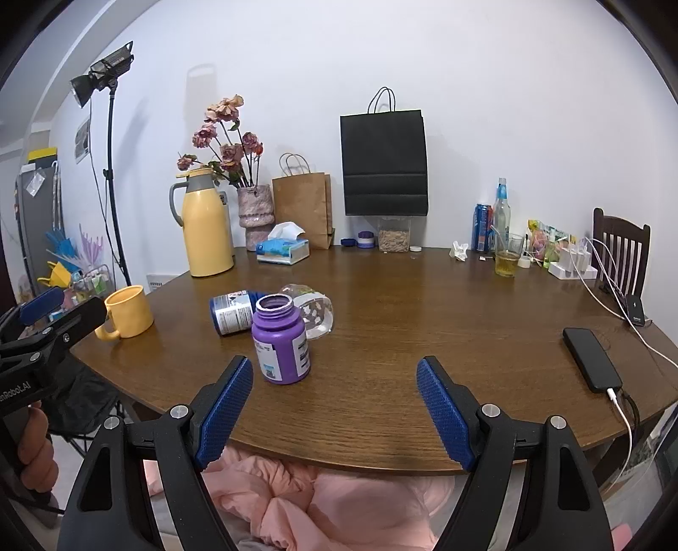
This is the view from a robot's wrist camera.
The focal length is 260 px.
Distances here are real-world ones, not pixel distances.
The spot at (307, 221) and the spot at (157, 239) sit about 35 in from each other.
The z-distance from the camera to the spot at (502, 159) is 26 in.
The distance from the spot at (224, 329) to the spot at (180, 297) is 11 in.
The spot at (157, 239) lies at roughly 45 in from the camera.
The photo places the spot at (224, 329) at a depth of 15 in.
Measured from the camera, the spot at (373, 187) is 28 in away.
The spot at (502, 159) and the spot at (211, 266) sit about 39 in from each other.
